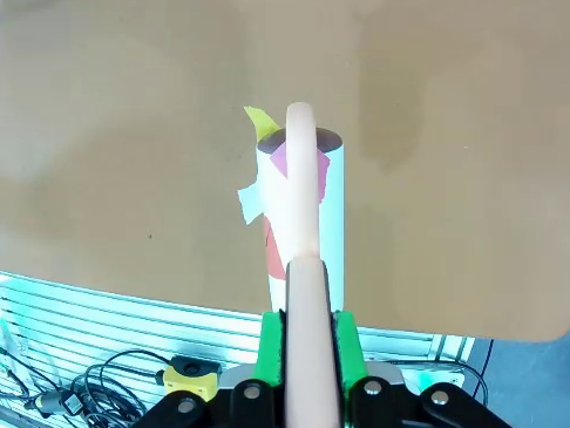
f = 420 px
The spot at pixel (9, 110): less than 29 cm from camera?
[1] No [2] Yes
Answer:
[1]
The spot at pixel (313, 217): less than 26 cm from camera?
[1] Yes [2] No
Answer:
[1]
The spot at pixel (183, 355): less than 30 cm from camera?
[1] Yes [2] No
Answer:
[2]
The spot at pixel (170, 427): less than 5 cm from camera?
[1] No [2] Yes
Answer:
[1]
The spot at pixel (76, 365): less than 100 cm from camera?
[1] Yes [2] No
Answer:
[1]
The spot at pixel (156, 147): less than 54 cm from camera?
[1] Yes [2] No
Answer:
[1]
